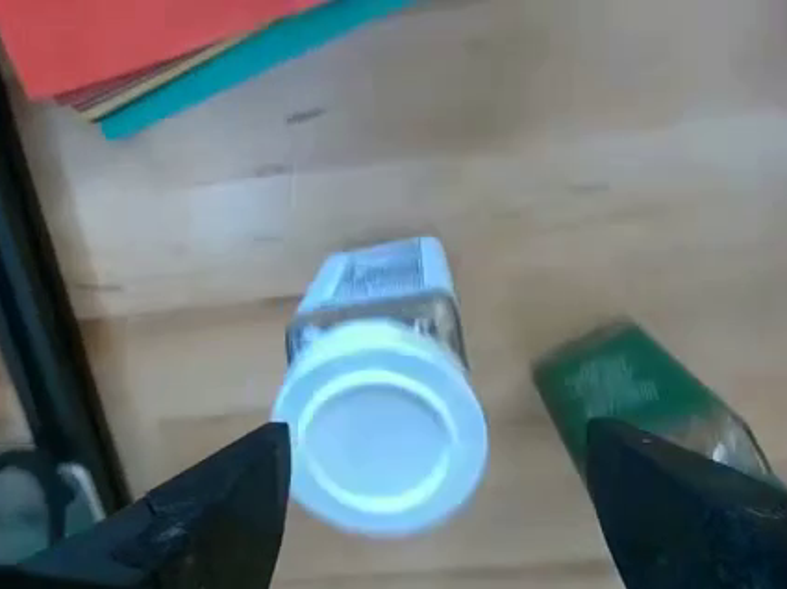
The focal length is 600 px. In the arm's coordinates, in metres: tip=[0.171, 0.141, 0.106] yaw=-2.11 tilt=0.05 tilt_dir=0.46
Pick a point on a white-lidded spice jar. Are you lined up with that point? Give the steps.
White-lidded spice jar: pixel (376, 441)
Where the gripper would land: (430, 425)
Gap right in the picture ≈ -0.011 m
Gap up in the picture ≈ -0.003 m
Picture right, in the arm's axes = (cos(yaw), sin(yaw)) = (cos(-2.11), sin(-2.11)) = (-0.513, -0.858)
Picture up, in the arm's axes = (-sin(yaw), cos(yaw)) = (0.858, -0.513)
Move = gap right × picture right + gap up × picture up = -0.011 × (-0.513, -0.858) + (-0.003) × (0.858, -0.513) = (0.003, 0.011) m
Goal = tip + move = (0.171, 0.141) + (0.003, 0.011) = (0.174, 0.152) m
Distance to move = √(0.003² + 0.011²) = 0.011 m
Lined up (within 0.02 m)? 0.011 < 0.02, so yes
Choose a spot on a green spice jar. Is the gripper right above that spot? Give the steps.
Green spice jar: pixel (636, 391)
Where the gripper would land: (430, 425)
Gap right in the picture ≈ 0.062 m
Gap up in the picture ≈ -0.016 m (measured parallel to the ground, though from here the point appears above the landing spot)
Picture right, in the arm's axes = (cos(yaw), sin(yaw)) = (cos(-2.11), sin(-2.11)) = (-0.513, -0.858)
Picture up, in the arm's axes = (-sin(yaw), cos(yaw)) = (0.858, -0.513)
Move = gap right × picture right + gap up × picture up = 0.062 × (-0.513, -0.858) + (-0.016) × (0.858, -0.513) = (-0.046, -0.045) m
Goal = tip + move = (0.171, 0.141) + (-0.046, -0.045) = (0.125, 0.096) m
Distance to move = √((-0.046)² + (-0.045)²) = 0.064 m
Lined up (within 0.02 m)? 0.064 ≥ 0.02, so no
